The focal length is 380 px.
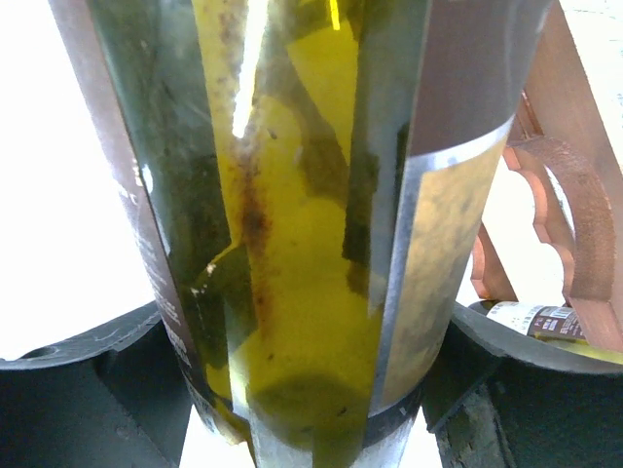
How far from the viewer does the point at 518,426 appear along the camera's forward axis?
0.07 metres

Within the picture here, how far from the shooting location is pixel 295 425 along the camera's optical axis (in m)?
0.08

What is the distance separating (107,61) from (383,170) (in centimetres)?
4.0

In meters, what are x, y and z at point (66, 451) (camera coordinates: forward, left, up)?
(0.064, 0.042, -0.036)

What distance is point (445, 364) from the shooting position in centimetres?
10.3

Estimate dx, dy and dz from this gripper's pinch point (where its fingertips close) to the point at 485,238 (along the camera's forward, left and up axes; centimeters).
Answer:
(24.2, -18.0, 1.8)

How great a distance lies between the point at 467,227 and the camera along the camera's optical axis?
6.8cm

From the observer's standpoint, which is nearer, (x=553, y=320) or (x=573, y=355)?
(x=573, y=355)

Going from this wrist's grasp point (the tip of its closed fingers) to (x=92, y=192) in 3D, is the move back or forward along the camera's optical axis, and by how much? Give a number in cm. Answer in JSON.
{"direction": "forward", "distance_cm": 21.2}

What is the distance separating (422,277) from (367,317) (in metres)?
0.01

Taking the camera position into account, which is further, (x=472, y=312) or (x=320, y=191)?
(x=472, y=312)

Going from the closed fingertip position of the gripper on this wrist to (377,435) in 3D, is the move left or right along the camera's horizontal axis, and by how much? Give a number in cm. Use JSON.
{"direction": "right", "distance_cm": 1.7}

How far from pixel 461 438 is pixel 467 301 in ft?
1.13

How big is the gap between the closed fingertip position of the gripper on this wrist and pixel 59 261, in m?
0.30

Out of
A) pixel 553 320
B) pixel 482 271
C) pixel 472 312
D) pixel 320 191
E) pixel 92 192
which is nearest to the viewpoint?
pixel 320 191

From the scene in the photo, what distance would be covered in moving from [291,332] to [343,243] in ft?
0.07

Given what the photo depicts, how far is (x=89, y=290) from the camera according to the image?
35.6 centimetres

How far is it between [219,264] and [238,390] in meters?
0.03

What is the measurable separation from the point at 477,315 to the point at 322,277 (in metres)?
0.06

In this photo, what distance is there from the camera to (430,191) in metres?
0.06

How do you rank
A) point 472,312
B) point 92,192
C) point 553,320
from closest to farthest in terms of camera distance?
point 472,312
point 553,320
point 92,192

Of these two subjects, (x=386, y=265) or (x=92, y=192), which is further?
(x=92, y=192)

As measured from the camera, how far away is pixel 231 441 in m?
0.09

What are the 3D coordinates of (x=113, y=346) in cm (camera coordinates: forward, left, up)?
(7.8, 4.2, -2.3)

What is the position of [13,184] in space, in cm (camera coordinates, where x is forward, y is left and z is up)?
(32.1, 25.7, 4.5)

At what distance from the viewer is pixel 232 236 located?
60 millimetres

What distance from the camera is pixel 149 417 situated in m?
0.09
